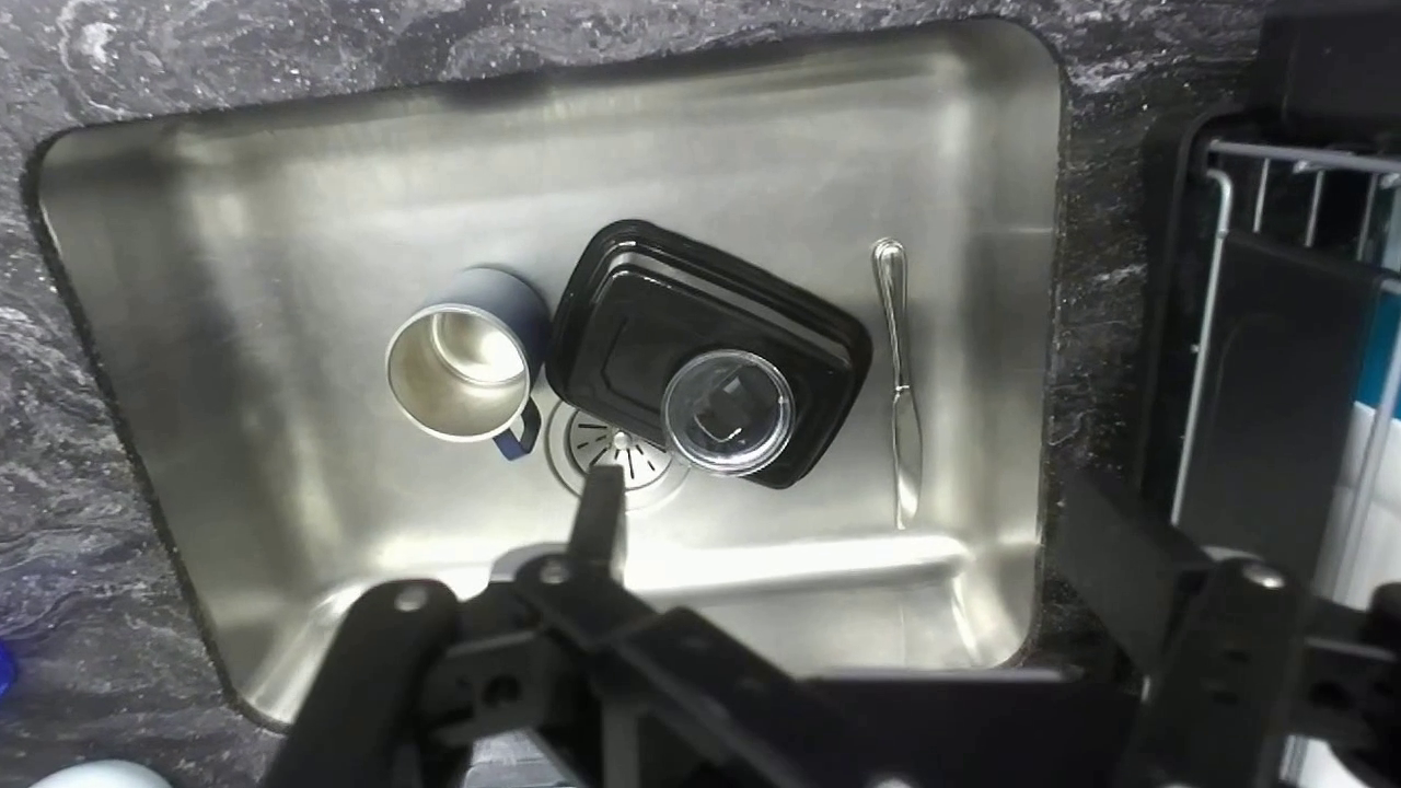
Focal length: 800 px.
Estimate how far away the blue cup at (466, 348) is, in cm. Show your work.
Real size ≈ 11.6 cm
Edges: (450, 440), (481, 268)
Size in pixels = √((481 − 450)² + (440 − 268)²) = 175 px
Distance from the camera = focal length × real size / size in pixels = 800 × 11.6 / 175 = 53.0 cm
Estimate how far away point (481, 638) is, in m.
0.110
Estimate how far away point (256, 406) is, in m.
0.601
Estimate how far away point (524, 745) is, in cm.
59.8
